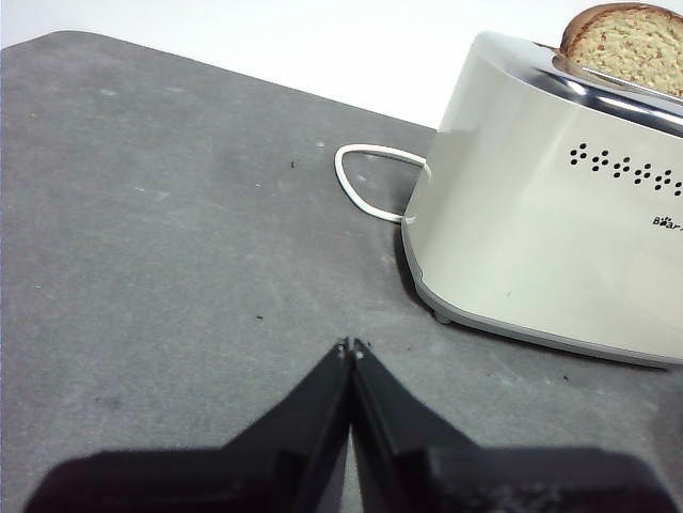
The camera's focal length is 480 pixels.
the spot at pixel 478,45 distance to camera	33.6 cm
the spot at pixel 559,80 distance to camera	26.1 cm
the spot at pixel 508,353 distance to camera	35.3 cm
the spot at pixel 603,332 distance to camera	34.6 cm
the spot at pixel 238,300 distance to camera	32.0 cm
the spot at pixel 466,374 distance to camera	32.3 cm
